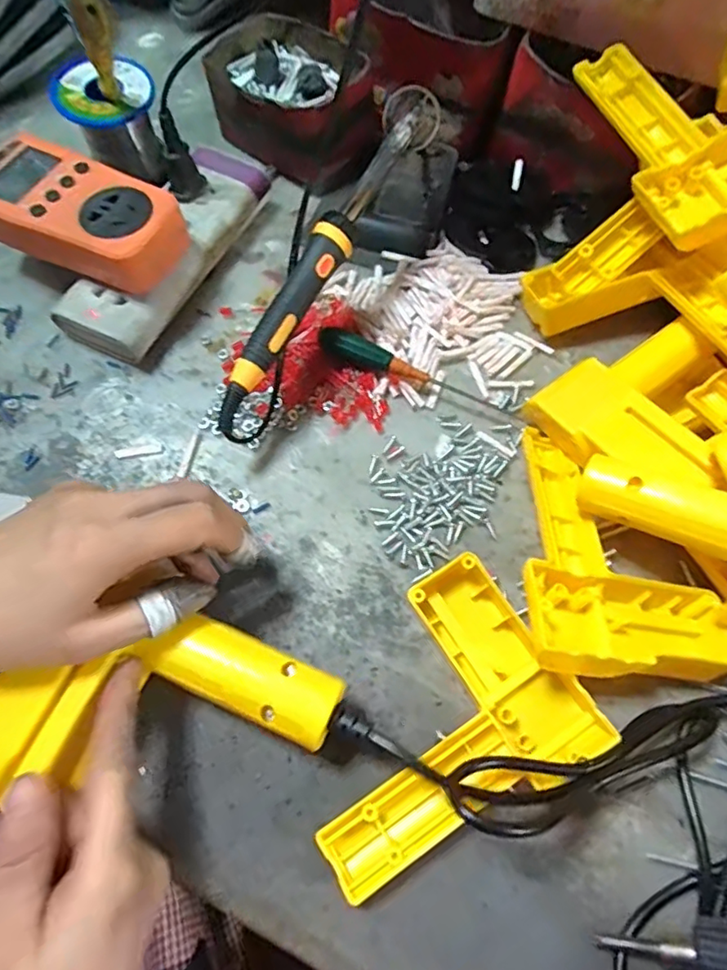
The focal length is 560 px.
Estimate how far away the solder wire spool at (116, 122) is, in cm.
39.2
